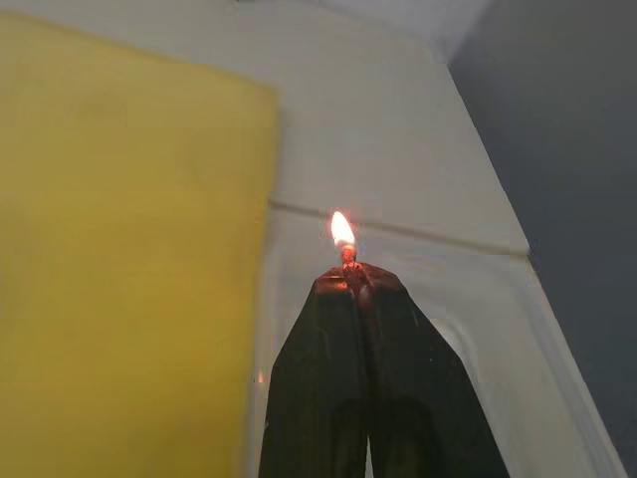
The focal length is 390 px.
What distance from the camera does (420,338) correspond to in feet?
0.226

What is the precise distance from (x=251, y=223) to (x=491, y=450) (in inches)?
7.62

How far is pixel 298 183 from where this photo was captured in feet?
0.935

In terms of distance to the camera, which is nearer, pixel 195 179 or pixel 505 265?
pixel 195 179

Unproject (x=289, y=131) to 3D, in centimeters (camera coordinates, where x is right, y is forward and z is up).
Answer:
(-2.5, 32.4, 8.9)

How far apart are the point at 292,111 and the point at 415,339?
0.309 metres

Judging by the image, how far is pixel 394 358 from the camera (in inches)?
2.50

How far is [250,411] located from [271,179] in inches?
5.85

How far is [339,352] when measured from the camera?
0.065m

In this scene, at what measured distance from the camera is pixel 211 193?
0.238 metres

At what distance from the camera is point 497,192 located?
391 mm

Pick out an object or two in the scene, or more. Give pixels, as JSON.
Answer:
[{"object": "clear plastic tray", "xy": [477, 329]}, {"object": "burning match", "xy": [345, 250]}]

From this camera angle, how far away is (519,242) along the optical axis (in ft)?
1.143

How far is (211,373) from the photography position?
171 mm

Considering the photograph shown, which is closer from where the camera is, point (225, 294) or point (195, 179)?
point (225, 294)

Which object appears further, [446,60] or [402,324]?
[446,60]

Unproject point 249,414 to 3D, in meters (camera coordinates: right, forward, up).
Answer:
(-0.030, 0.167, -0.076)

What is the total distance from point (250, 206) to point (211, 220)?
0.027m
